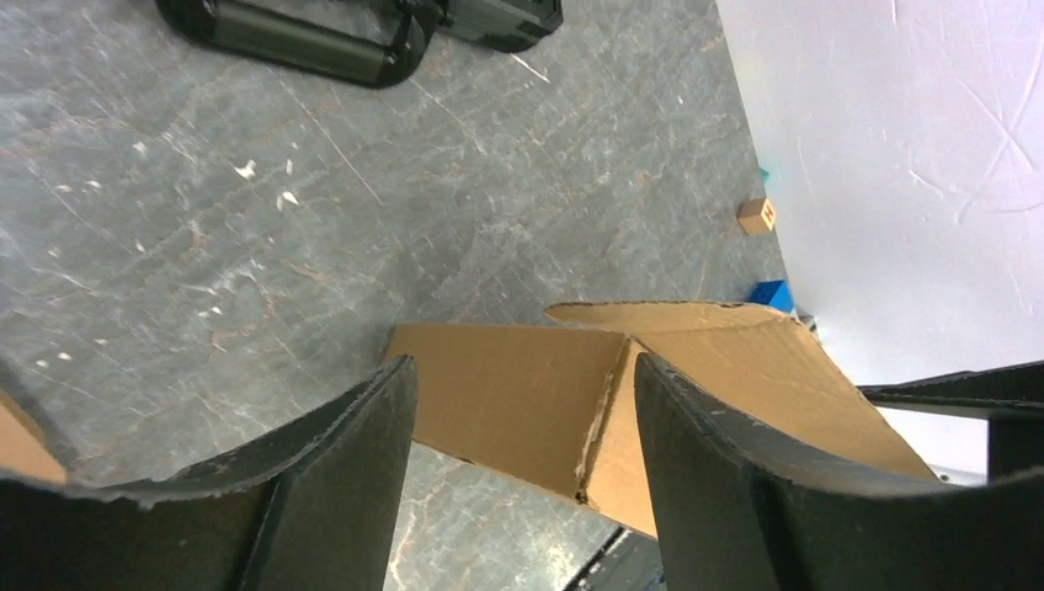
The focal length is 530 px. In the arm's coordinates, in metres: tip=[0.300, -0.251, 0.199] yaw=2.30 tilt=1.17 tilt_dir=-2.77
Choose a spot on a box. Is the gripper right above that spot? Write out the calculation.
Box: at (527, 387)
Where the gripper would land: (307, 374)
Gap right in the image ≈ 0.044 m
Gap up in the image ≈ -0.007 m
Image right, in the arm's axes = (cos(yaw), sin(yaw)) = (cos(2.30), sin(2.30)) = (-0.666, 0.746)
Image up, in the arm's axes = (-sin(yaw), cos(yaw)) = (-0.746, -0.666)
Move = gap right × image right + gap up × image up = 0.044 × (-0.666, 0.746) + (-0.007) × (-0.746, -0.666) = (-0.024, 0.037) m
Goal = tip + move = (0.300, -0.251) + (-0.024, 0.037) = (0.276, -0.214) m
Length of the move = √((-0.024)² + 0.037²) = 0.044 m
Lined up (within 0.02 m)? 0.044 ≥ 0.02, so no
